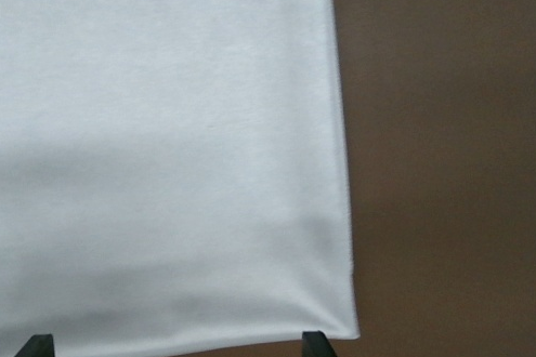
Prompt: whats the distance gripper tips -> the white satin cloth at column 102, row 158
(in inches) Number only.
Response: 5.6

